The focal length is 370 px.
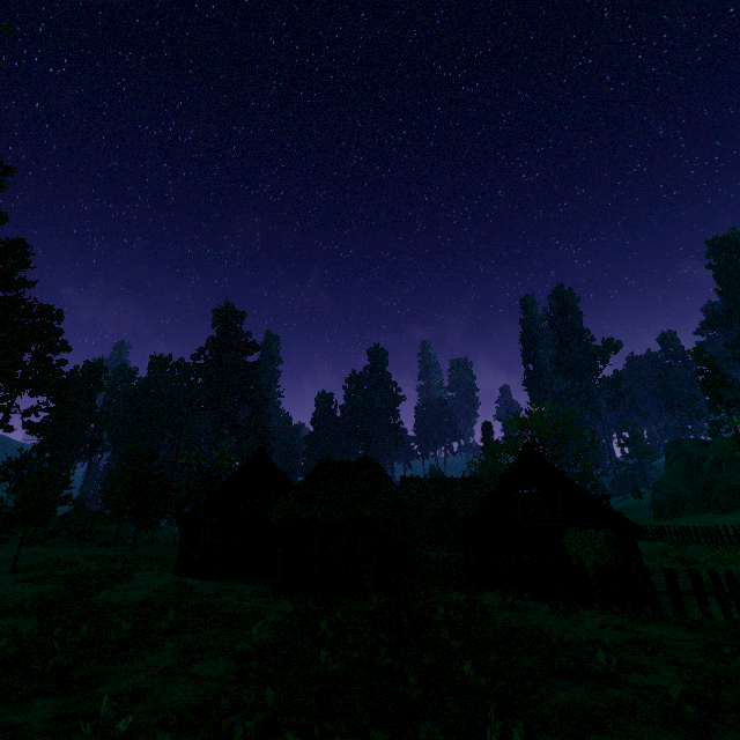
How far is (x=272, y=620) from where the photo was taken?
1097cm

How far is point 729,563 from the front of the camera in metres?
23.3

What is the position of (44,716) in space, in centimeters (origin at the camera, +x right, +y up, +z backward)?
(-520, -554, -591)

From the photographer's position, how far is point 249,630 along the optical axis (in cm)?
1036

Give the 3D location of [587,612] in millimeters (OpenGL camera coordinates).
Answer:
(6770, -7524, -11492)

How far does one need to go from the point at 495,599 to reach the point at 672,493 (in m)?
55.2

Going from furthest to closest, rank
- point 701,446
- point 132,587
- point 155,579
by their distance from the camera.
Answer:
point 701,446 > point 155,579 > point 132,587

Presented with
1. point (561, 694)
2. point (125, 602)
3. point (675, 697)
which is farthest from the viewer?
point (125, 602)

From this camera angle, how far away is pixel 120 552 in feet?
104

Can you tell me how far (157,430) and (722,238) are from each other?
123396 mm

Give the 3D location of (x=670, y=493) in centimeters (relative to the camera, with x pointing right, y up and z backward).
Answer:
(4257, -1747, -5250)

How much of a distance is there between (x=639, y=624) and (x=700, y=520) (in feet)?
164

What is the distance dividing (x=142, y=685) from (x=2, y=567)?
92.3 ft

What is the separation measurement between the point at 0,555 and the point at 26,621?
26255mm

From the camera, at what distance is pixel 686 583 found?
883 inches

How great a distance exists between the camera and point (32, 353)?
54375 millimetres

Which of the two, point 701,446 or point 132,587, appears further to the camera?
point 701,446

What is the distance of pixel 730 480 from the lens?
48.5 metres

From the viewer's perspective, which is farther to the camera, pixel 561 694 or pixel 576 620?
pixel 576 620

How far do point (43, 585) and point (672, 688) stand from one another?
830 inches

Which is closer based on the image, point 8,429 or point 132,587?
point 132,587

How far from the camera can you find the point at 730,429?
233 ft

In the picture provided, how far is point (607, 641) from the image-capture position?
29.1 feet
